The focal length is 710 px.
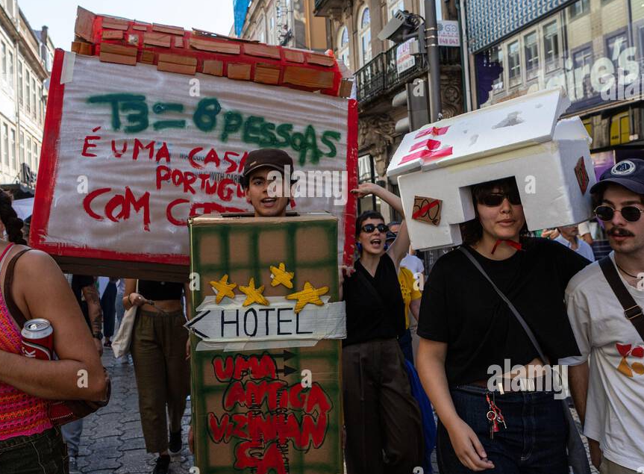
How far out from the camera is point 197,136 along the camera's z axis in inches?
118

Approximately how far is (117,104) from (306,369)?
131cm

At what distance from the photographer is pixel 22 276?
85.7 inches

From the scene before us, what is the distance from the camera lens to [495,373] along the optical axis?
249cm

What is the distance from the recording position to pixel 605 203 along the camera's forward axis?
2529 millimetres

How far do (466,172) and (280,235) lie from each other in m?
0.75

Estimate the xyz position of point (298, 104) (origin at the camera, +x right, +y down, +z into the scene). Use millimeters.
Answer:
(-102, -576, 3078)

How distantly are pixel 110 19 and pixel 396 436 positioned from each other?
2391 millimetres

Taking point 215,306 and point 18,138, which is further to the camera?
point 18,138

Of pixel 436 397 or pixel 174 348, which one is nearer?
pixel 436 397

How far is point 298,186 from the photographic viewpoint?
10.1 ft

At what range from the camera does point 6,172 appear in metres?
34.4

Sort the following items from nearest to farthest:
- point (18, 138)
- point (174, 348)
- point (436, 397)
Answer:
point (436, 397)
point (174, 348)
point (18, 138)

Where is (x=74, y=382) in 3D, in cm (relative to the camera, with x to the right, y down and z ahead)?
(-75, 44, 215)

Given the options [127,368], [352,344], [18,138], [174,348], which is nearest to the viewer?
[352,344]

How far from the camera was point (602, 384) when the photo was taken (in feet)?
8.33

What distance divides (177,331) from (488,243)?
2856 millimetres

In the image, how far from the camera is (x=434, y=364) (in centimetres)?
254

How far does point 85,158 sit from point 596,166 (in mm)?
9958

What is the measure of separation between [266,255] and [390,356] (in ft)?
3.91

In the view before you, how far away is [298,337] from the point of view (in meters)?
2.76

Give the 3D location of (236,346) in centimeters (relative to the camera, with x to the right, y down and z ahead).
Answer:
(-33, 42, 274)

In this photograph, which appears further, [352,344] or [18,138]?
[18,138]
